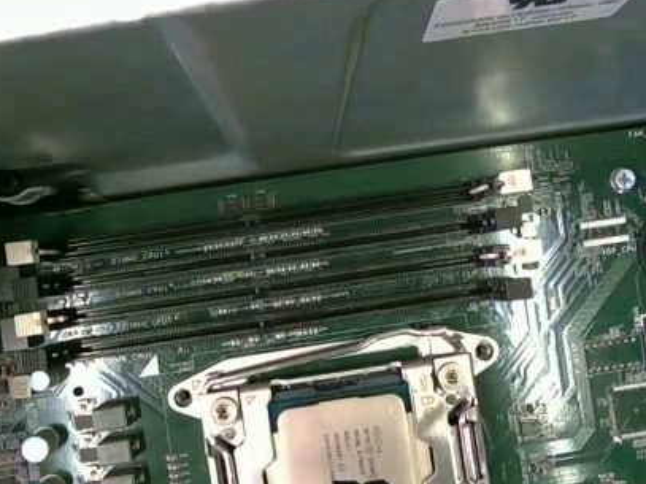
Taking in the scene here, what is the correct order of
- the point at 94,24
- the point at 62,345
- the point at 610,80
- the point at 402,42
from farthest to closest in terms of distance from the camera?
the point at 62,345, the point at 610,80, the point at 402,42, the point at 94,24

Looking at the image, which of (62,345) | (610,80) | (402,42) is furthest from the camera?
(62,345)

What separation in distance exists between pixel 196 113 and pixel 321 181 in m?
0.073

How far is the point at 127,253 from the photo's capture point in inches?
7.55

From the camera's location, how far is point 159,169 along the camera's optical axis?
17.6cm

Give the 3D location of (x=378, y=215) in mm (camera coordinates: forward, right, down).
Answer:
(195, 17, -8)

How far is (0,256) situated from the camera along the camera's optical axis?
193mm

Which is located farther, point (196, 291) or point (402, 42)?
point (196, 291)

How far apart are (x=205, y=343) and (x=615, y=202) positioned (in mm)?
136

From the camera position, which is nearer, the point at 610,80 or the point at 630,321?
the point at 610,80

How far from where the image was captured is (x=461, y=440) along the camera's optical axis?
0.188m

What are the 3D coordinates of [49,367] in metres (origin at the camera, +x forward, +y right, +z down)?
(0.177, -0.078, 0.036)

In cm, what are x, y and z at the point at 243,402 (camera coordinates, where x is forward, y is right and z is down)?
(18.6, -2.4, 4.8)

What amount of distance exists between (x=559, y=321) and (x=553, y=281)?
0.013m

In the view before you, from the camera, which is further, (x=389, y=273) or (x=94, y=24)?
(x=389, y=273)

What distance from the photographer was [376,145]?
0.600ft

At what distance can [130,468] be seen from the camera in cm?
18.8

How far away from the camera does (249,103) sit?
4.90 inches

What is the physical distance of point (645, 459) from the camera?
0.644 feet

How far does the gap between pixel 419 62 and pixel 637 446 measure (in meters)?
0.152

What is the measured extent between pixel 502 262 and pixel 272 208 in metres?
0.072

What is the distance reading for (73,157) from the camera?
0.517 feet

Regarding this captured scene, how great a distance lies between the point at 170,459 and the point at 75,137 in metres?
0.104
